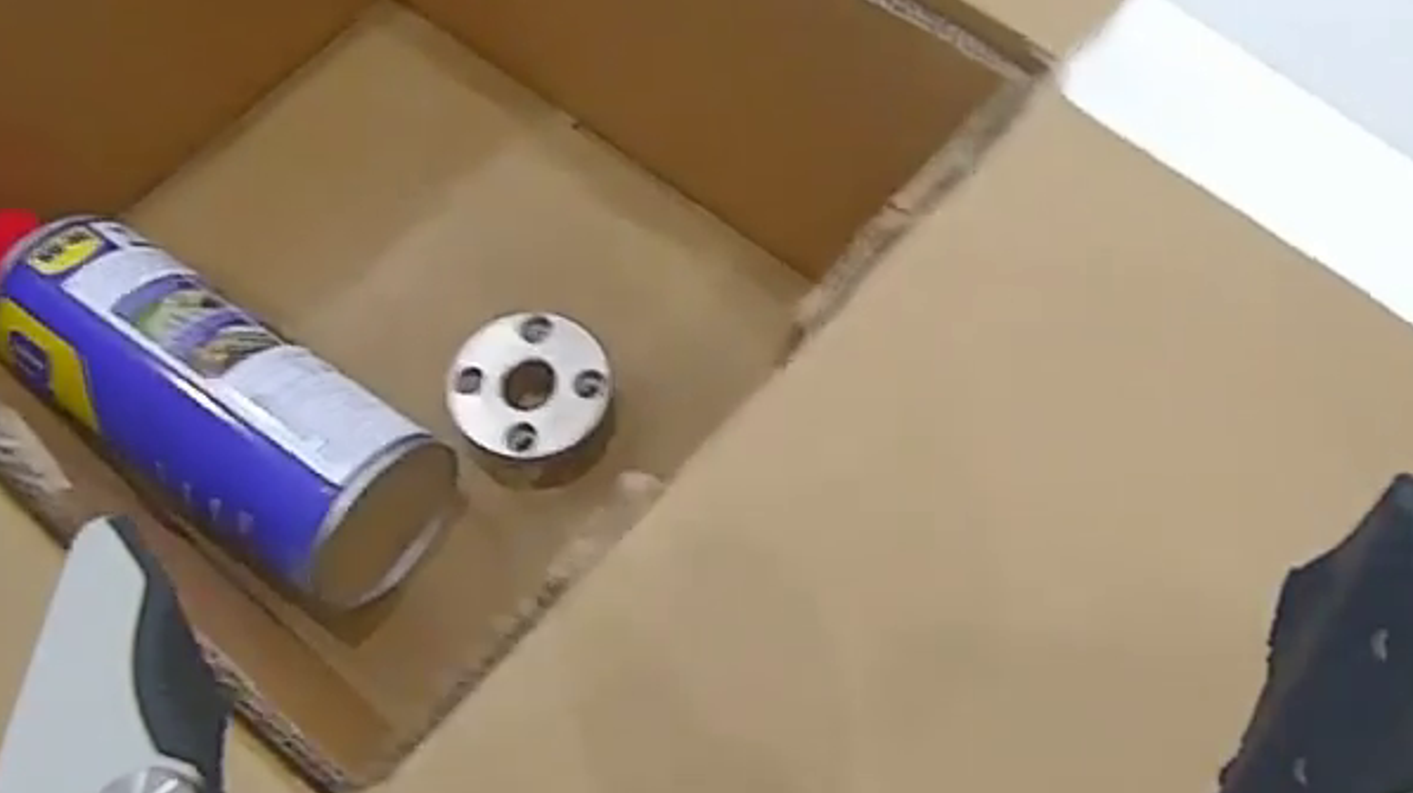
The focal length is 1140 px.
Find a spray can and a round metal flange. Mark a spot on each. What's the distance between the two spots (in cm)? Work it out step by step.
Spray can: at (273, 446), depth ≈ 34.3 cm
Round metal flange: at (526, 384), depth ≈ 40.9 cm
Gap in the image plane ≈ 6.8 cm
Depth gap = 40.9 - 34.3 = 6.6 cm
Distance = sqrt(gap in the image plane^2 + depth gap^2) = sqrt(6.8^2 + 6.6^2) = 9.5 cm
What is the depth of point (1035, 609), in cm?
22.8
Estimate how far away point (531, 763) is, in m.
0.22
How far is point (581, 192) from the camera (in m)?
0.45
